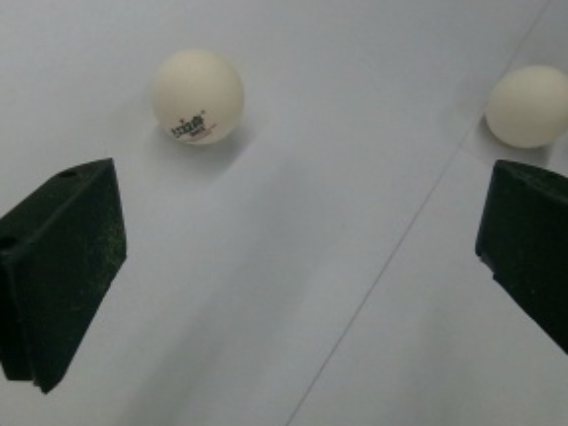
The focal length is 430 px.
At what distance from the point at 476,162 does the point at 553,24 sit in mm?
156

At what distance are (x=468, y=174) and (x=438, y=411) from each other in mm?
115

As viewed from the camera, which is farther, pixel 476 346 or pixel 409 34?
pixel 409 34

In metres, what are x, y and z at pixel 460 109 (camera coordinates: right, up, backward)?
(0.097, 0.057, -0.239)

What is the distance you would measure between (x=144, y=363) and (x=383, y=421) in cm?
8.6

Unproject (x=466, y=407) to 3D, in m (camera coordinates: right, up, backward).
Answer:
(0.068, -0.072, -0.158)

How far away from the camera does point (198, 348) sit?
152 millimetres

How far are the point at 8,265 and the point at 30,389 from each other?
95 mm

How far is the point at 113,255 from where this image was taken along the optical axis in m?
0.096

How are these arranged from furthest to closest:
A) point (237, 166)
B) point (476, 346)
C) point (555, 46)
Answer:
1. point (555, 46)
2. point (237, 166)
3. point (476, 346)

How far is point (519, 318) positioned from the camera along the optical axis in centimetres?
18.1

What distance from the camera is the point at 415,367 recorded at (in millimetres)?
162

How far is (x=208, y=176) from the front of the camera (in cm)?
18.8

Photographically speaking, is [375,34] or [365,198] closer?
[365,198]

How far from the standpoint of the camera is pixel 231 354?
0.502 ft

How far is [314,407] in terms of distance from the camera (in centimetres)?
14.9

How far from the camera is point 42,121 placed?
0.187m

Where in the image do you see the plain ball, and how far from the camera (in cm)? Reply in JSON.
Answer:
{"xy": [533, 105], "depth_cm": 20.2}
